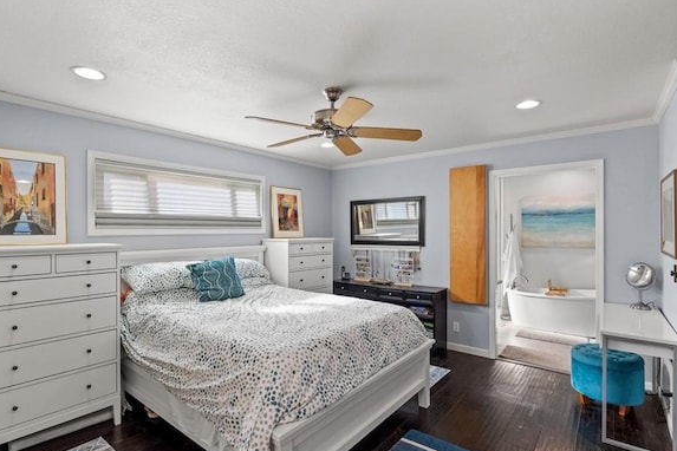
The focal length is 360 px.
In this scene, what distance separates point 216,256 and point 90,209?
1305 millimetres

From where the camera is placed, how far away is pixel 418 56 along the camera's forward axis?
2.08 m

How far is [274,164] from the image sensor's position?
4.76 metres

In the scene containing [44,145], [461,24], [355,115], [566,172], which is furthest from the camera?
[566,172]

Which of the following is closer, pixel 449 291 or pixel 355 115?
pixel 355 115

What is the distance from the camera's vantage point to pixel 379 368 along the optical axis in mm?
2495

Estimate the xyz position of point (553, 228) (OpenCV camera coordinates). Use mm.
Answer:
(3342, 50, 5752)

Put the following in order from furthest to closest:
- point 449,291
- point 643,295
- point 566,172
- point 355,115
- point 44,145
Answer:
point 566,172, point 449,291, point 643,295, point 44,145, point 355,115

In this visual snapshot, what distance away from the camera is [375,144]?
13.8 ft

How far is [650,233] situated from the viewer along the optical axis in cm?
337

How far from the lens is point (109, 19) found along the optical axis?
166cm

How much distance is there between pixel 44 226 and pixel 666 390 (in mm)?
5192

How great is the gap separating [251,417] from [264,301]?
1.48m

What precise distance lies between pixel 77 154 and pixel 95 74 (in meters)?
1.00

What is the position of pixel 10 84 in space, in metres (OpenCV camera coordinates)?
(-2.24, -0.96, 2.38)

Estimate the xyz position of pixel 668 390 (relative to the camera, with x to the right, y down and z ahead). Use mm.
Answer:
(2714, 1362, 3067)

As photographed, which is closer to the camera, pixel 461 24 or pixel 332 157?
pixel 461 24

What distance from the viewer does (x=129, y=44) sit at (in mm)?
1889

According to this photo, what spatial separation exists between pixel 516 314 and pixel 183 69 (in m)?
5.31

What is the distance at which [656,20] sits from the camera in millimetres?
1773

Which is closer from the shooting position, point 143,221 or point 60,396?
point 60,396

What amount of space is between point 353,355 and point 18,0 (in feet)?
8.12

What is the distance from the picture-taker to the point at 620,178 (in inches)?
138
